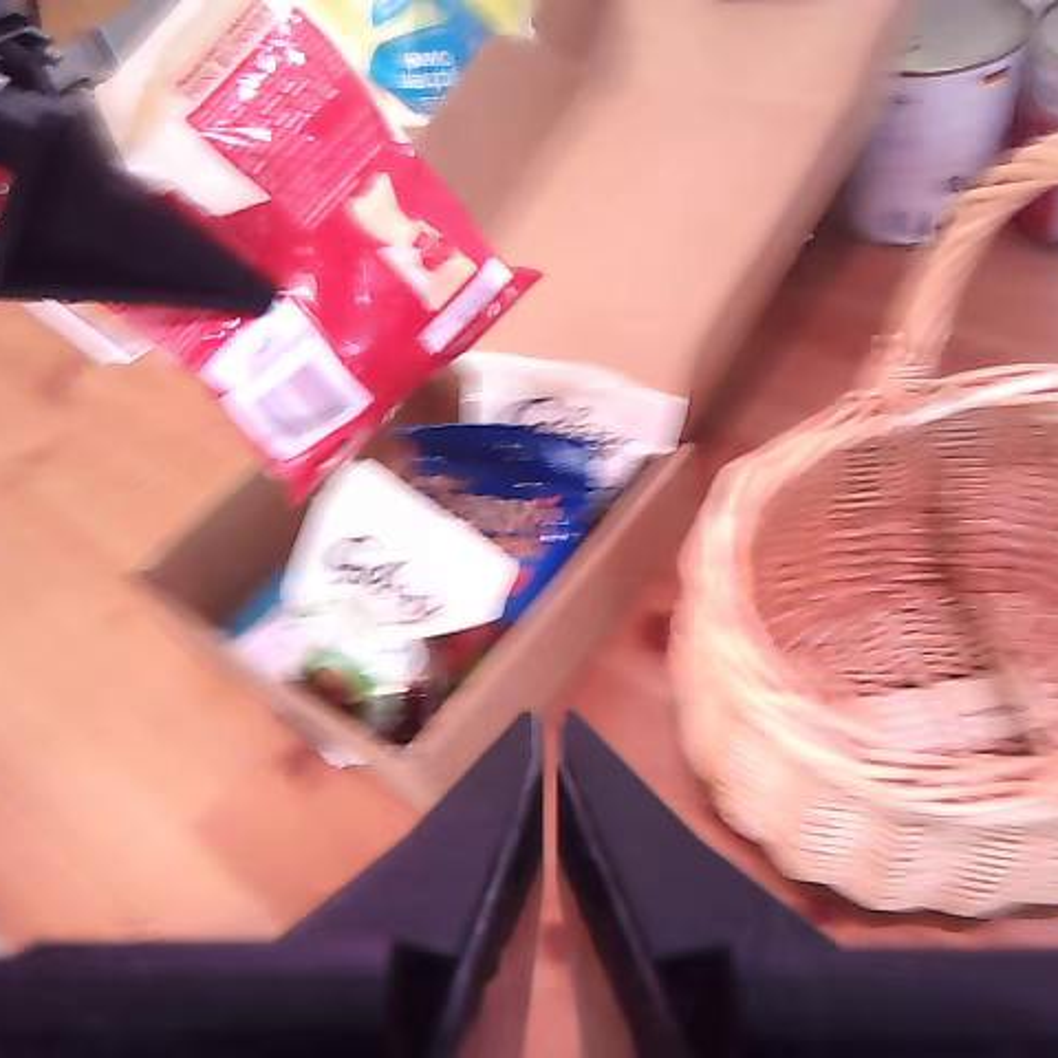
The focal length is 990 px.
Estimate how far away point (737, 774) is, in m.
0.364
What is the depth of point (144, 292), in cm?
31.6
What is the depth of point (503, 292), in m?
0.356
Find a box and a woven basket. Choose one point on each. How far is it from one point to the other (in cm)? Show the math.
Box: at (646, 153), depth ≈ 56.5 cm
Woven basket: at (946, 644), depth ≈ 45.2 cm
Offset in the image plane ≈ 29.2 cm
Depth offset = 56.5 − 45.2 = 11.3 cm
Total distance = √(offset in the image plane² + depth offset²) = √(29.2² + 11.3²) = 31.3 cm
